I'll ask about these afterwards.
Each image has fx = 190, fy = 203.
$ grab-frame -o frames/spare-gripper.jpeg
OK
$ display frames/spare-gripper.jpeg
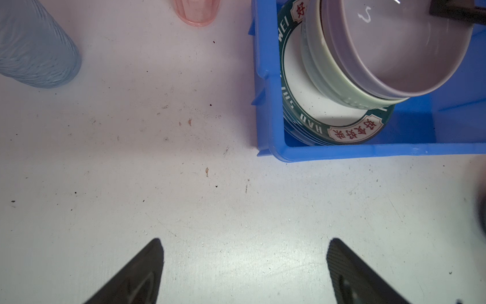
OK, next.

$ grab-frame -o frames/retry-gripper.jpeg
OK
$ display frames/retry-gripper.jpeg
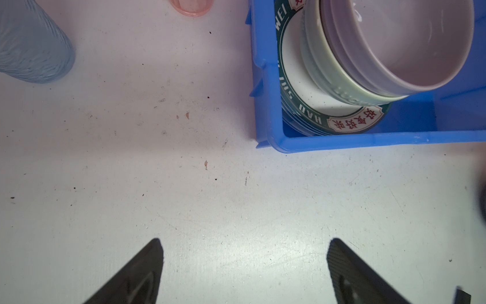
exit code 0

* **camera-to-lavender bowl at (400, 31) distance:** 21.3 cm
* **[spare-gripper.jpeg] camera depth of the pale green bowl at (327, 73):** 18.8 cm
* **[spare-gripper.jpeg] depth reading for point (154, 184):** 23.7 cm
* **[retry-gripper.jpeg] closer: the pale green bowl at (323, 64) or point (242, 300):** The pale green bowl at (323, 64)
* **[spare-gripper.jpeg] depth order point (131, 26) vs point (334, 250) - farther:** Point (131, 26)
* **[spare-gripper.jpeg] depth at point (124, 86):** 23.6 cm
